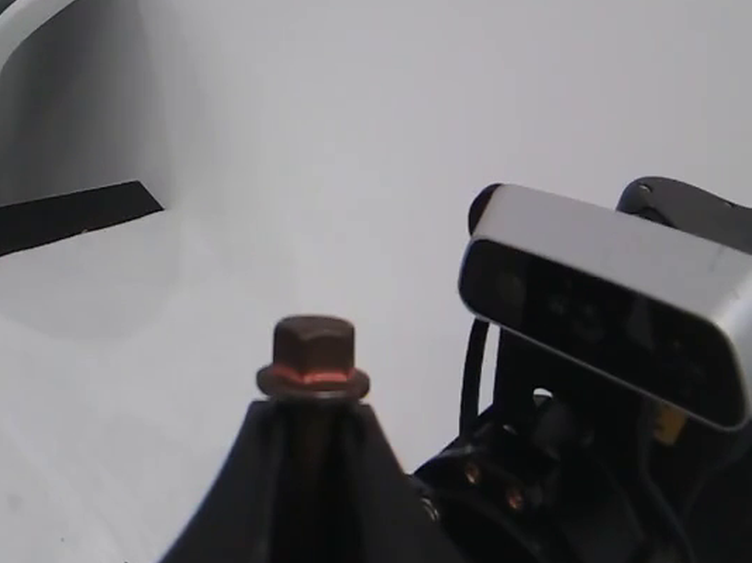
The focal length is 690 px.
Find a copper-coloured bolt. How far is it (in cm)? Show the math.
Location: (311, 368)
Edges: (313, 315), (313, 399)
Size in the image = 399 - 315 = 84 px
Physical size: about 1.3 cm
Distance from the camera = focal length * physical size / size in the image = 690 * 1.3 / 84 = 10.7 cm
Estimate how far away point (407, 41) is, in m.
0.558
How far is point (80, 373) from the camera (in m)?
0.519
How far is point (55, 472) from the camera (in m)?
0.444
